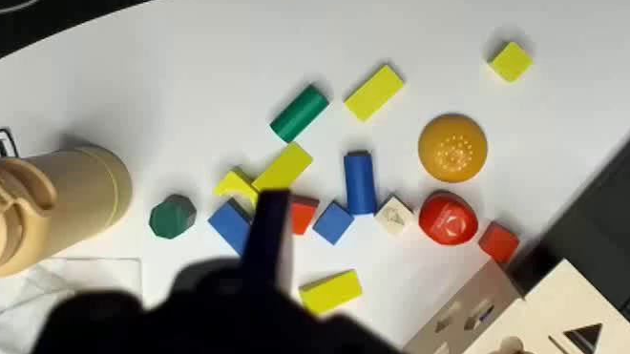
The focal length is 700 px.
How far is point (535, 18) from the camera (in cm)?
71.8
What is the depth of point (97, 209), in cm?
66.9
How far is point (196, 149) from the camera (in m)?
0.740
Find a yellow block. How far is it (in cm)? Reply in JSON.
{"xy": [373, 93], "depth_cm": 71.7}
